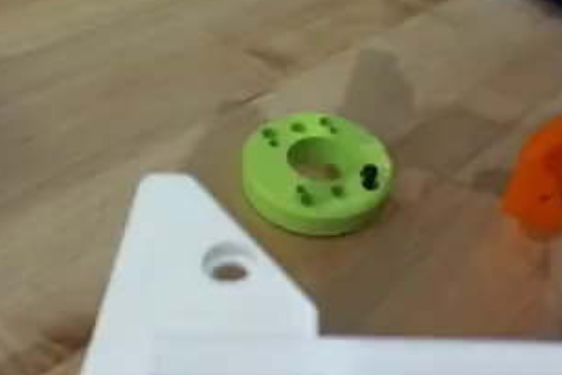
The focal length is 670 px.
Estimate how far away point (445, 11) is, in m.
0.590
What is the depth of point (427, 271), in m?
0.362
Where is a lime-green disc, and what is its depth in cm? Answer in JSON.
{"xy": [318, 168], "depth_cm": 40.9}
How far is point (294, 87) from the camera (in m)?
0.477
